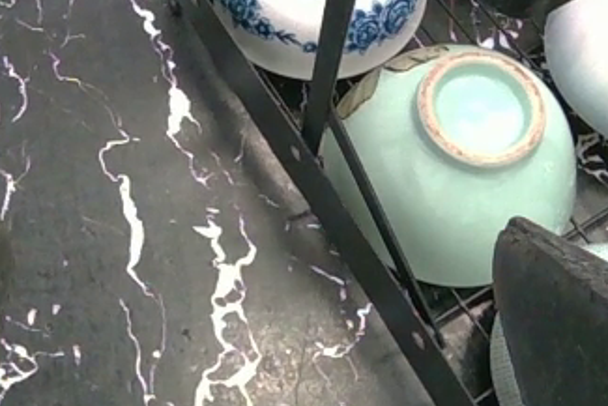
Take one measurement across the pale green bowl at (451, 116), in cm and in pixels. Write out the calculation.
Real size ≈ 9.1 cm
Opposite edges: (377, 199), (564, 113)
Size in pixels = sqrt((564 - 377)^2 + (199 - 113)^2) = 206 px
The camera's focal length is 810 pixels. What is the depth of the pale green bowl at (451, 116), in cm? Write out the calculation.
Distance from the camera = focal length * real size / size in pixels = 810 * 9.1 / 206 = 35.8 cm
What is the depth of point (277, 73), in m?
0.43
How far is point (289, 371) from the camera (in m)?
0.38
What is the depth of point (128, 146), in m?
0.42
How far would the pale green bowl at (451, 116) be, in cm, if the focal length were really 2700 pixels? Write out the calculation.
Distance from the camera = focal length * real size / size in pixels = 2700 * 9.1 / 206 = 119.3 cm
